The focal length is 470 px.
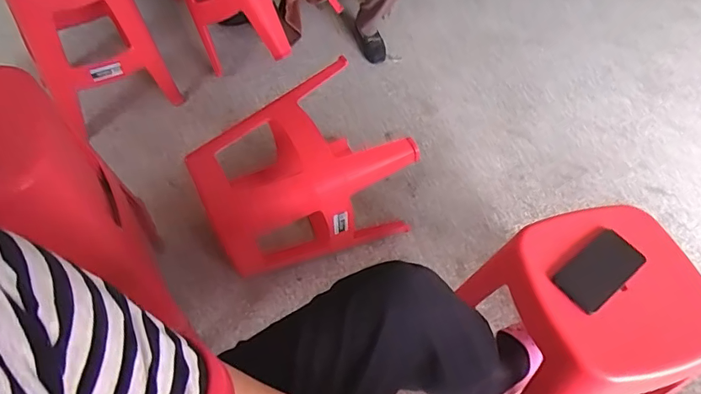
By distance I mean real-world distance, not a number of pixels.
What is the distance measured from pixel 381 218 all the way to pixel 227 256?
0.45 meters

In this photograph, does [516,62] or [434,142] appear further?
[516,62]

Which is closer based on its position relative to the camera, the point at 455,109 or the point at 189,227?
the point at 189,227

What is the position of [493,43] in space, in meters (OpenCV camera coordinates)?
(0.513, -0.552, 1.703)

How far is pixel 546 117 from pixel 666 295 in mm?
948

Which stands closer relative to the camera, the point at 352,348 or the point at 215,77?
the point at 352,348

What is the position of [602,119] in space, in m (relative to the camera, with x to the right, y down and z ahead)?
(0.828, -0.256, 1.558)

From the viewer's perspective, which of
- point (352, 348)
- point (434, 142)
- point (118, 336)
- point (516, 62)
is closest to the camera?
point (118, 336)

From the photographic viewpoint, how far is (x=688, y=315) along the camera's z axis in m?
0.71

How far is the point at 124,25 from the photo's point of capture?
154.5cm

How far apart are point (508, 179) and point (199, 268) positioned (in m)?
0.95

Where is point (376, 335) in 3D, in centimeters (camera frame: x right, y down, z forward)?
(2.7, 14.6, 49.9)

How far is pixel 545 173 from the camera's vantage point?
1450mm

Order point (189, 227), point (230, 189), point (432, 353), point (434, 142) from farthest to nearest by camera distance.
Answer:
1. point (434, 142)
2. point (189, 227)
3. point (230, 189)
4. point (432, 353)

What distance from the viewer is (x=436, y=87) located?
1.72 m

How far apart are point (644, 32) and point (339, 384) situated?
1885mm

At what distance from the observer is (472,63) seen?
169.7 cm

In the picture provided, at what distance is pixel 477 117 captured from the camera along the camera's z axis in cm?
159.4

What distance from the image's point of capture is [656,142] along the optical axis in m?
1.52

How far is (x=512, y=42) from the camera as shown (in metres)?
1.71

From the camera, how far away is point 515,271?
0.79 metres

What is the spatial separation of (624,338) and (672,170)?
101.2 cm

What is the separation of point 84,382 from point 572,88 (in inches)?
67.07
